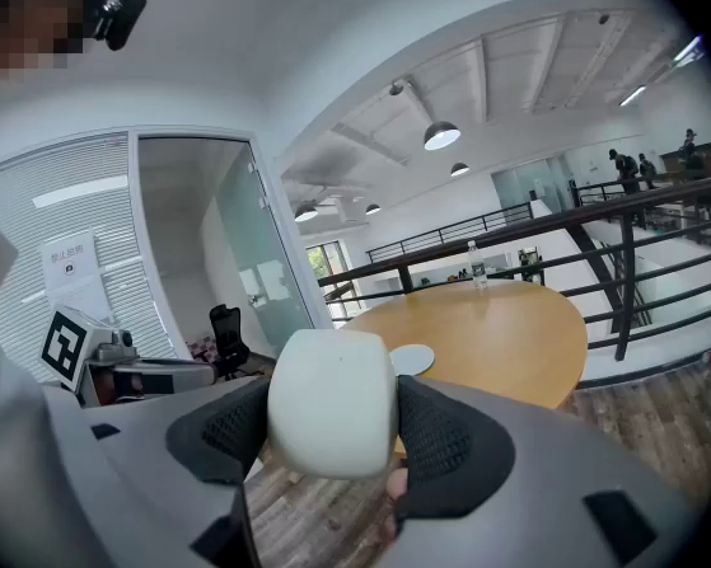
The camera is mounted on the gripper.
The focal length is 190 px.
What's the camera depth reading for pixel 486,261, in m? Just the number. 5.05
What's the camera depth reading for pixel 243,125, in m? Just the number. 1.22
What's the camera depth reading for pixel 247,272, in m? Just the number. 1.88
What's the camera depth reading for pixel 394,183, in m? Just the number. 6.49
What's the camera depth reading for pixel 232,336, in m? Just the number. 2.11
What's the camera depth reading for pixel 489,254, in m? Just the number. 4.94
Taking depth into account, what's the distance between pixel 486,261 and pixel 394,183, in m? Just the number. 4.07
